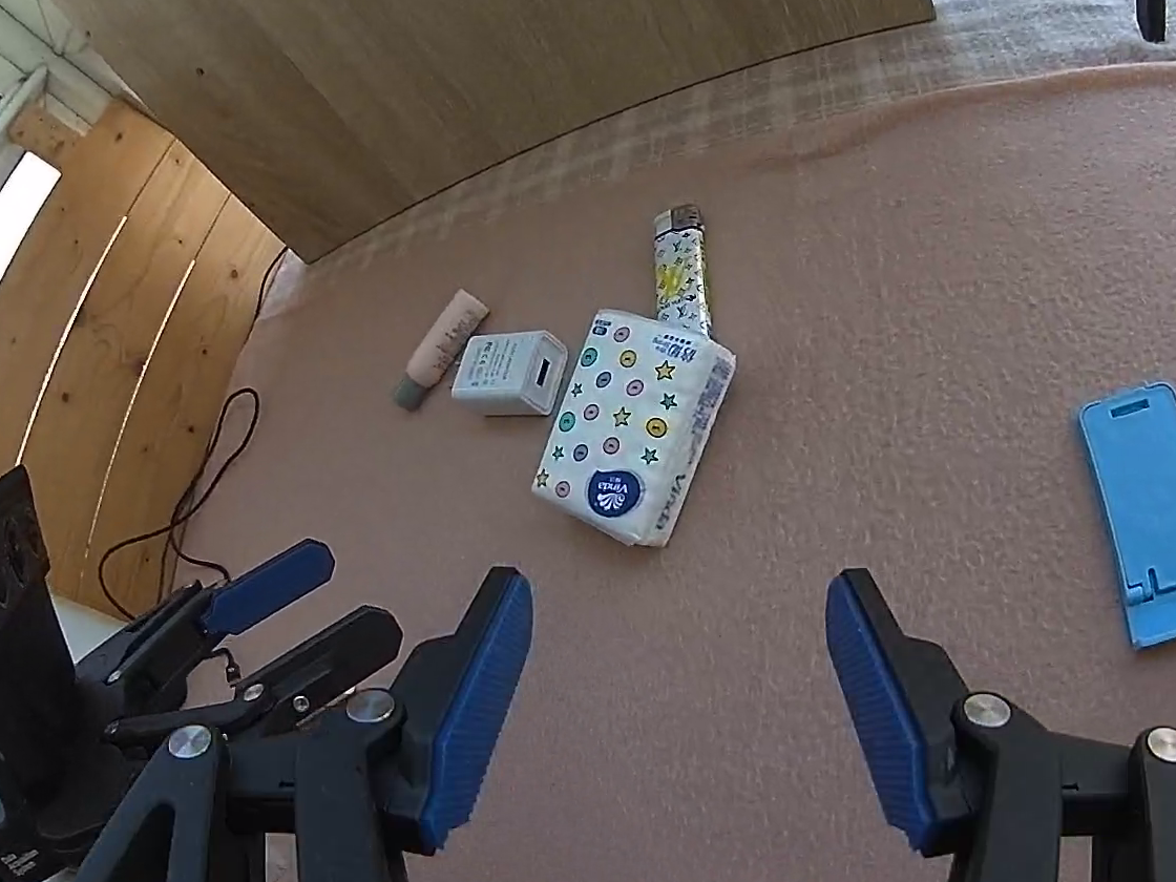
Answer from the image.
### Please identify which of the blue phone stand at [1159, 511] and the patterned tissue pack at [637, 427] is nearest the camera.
The blue phone stand is closer.

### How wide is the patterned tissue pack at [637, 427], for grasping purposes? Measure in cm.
Probably around 5.7 cm.

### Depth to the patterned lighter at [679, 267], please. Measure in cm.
About 27.2 cm.

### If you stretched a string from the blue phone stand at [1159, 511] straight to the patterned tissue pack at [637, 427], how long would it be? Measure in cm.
I get 17.2 cm.

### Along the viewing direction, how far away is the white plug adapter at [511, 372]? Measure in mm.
It's about 279 mm away.

